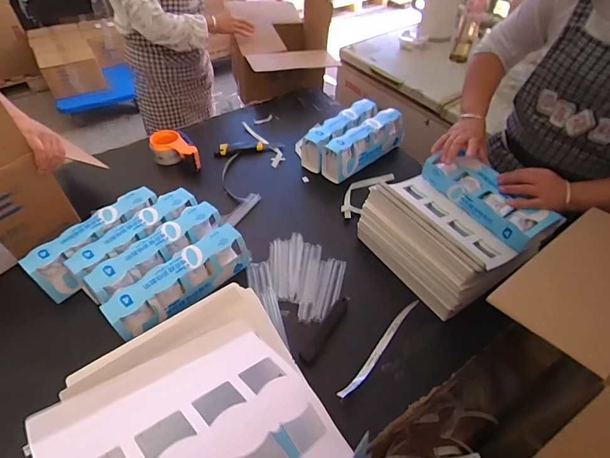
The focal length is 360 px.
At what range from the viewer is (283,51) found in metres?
1.288

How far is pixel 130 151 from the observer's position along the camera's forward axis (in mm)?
993

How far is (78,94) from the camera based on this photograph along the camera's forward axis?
225.0 cm

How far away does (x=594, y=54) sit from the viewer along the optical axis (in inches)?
25.86

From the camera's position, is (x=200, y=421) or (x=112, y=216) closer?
(x=200, y=421)

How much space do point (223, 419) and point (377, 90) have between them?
132.4cm

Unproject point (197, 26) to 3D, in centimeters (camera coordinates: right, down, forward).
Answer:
(-35.7, -67.4, 121.0)

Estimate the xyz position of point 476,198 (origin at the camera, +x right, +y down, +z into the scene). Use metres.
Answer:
(0.351, -0.062, 0.744)

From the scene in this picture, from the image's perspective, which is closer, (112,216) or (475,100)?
(112,216)

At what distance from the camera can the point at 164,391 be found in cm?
42.9

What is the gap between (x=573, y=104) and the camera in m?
0.699

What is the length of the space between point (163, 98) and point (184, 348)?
1186mm

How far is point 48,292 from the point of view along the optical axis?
68.3 cm

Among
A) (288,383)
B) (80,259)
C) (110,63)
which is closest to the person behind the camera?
(288,383)

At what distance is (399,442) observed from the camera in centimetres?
67.4

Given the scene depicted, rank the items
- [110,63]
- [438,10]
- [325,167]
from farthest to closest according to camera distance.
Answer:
[110,63] > [438,10] > [325,167]

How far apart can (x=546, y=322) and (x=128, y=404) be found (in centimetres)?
94.9

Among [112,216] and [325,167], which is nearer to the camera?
[112,216]

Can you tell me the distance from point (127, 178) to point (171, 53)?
1.893 ft

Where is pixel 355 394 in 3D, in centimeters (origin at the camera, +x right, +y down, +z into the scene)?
(8.5, 27.8, 61.1)

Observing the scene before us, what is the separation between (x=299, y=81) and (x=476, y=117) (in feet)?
2.306

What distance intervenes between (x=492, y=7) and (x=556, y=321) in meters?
1.706

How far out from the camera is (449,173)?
0.792 meters
